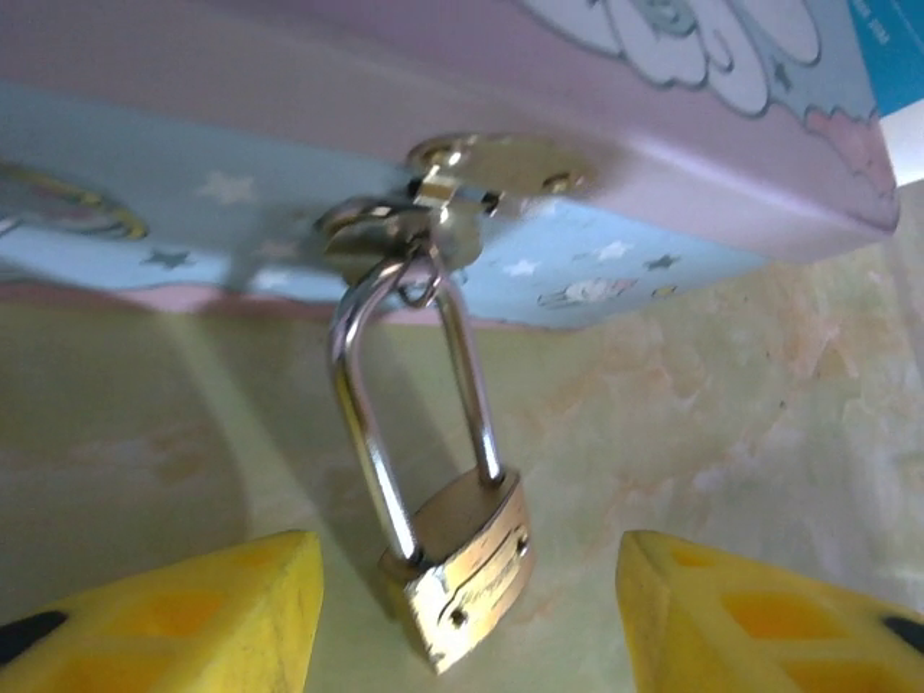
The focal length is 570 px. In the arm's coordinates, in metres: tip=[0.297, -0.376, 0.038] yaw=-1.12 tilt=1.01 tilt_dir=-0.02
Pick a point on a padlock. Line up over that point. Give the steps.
Padlock: pixel (461, 578)
Where the gripper would land: (467, 523)
Gap right in the picture ≈ 0.000 m
Gap up in the picture ≈ -0.009 m
Picture right, in the arm's axes = (cos(yaw), sin(yaw)) = (cos(-1.12), sin(-1.12)) = (0.436, -0.900)
Picture up, in the arm's axes = (-sin(yaw), cos(yaw)) = (0.900, 0.436)
Move = gap right × picture right + gap up × picture up = 0.000 × (0.436, -0.900) + (-0.009) × (0.900, 0.436) = (-0.008, -0.004) m
New position = tip + move = (0.297, -0.376) + (-0.008, -0.004) = (0.289, -0.380) m
Distance to move = √((-0.008)² + (-0.004)²) = 0.009 m
Lined up to begin with (within 0.02 m)? 0.009 < 0.02, so yes
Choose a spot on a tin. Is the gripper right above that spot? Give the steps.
Tin: pixel (173, 217)
Where the gripper would land: (467, 523)
Gap right in the picture ≈ -0.054 m
Gap up in the picture ≈ 0.031 m
Picture right, in the arm's axes = (cos(yaw), sin(yaw)) = (cos(-1.12), sin(-1.12)) = (0.436, -0.900)
Picture up, in the arm's axes = (-sin(yaw), cos(yaw)) = (0.900, 0.436)
Move = gap right × picture right + gap up × picture up = -0.054 × (0.436, -0.900) + 0.031 × (0.900, 0.436) = (0.004, 0.062) m
New position = tip + move = (0.297, -0.376) + (0.004, 0.062) = (0.301, -0.314) m
Distance to move = √(0.004² + 0.062²) = 0.062 m
Lined up (within 0.02 m)? 0.062 ≥ 0.02, so no
